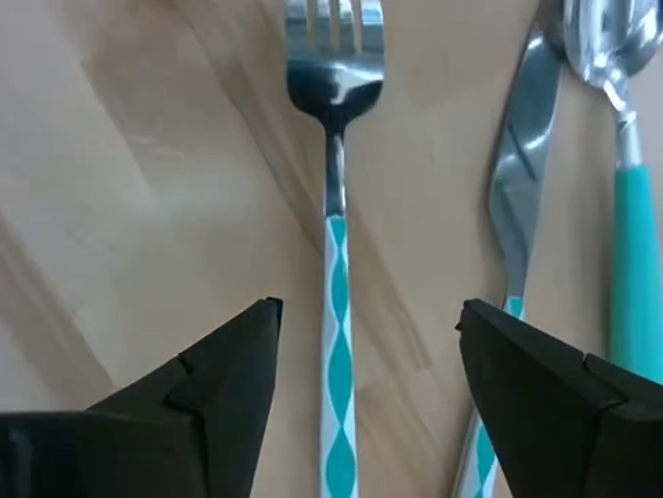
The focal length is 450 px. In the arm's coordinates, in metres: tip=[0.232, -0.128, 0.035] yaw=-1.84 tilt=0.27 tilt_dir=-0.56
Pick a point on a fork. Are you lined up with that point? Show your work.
Fork: at (337, 166)
Going straight down, the gripper lands at: (355, 282)
Gap right in the picture: about -0.007 m
Gap up in the picture: about 0.040 m
Picture right, in the arm's axes = (cos(yaw), sin(yaw)) = (cos(-1.84), sin(-1.84)) = (-0.266, -0.964)
Picture up, in the arm's axes = (-sin(yaw), cos(yaw)) = (0.964, -0.266)
Move = gap right * picture right + gap up * picture up = -0.007 * (-0.266, -0.964) + 0.040 * (0.964, -0.266) = (0.040, -0.004) m
Target = tip + move = (0.232, -0.128) + (0.040, -0.004) = (0.272, -0.132) m
Length of the move = sqrt(0.040^2 + (-0.004)^2) = 0.040 m
Lined up (within 0.02 m)? 0.040 >= 0.02, so no
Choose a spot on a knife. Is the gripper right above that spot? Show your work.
Knife: at (515, 208)
Going straight down, the gripper lands at: (355, 282)
Gap right in the picture: about 0.058 m
Gap up in the picture: about 0.026 m
Picture right, in the arm's axes = (cos(yaw), sin(yaw)) = (cos(-1.84), sin(-1.84)) = (-0.266, -0.964)
Picture up, in the arm's axes = (-sin(yaw), cos(yaw)) = (0.964, -0.266)
Move = gap right * picture right + gap up * picture up = 0.058 * (-0.266, -0.964) + 0.026 * (0.964, -0.266) = (0.010, -0.063) m
Target = tip + move = (0.232, -0.128) + (0.010, -0.063) = (0.242, -0.191) m
Length of the move = sqrt(0.010^2 + (-0.063)^2) = 0.064 m
Lined up (within 0.02 m)? 0.064 >= 0.02, so no
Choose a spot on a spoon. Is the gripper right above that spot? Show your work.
Spoon: at (623, 152)
Going straight down, the gripper lands at: (355, 282)
Gap right in the picture: about 0.097 m
Gap up in the picture: about 0.046 m
Picture right, in the arm's axes = (cos(yaw), sin(yaw)) = (cos(-1.84), sin(-1.84)) = (-0.266, -0.964)
Picture up, in the arm's axes = (-sin(yaw), cos(yaw)) = (0.964, -0.266)
Move = gap right * picture right + gap up * picture up = 0.097 * (-0.266, -0.964) + 0.046 * (0.964, -0.266) = (0.019, -0.106) m
Target = tip + move = (0.232, -0.128) + (0.019, -0.106) = (0.251, -0.234) m
Length of the move = sqrt(0.019^2 + (-0.106)^2) = 0.108 m
Lined up (within 0.02 m)? 0.108 >= 0.02, so no
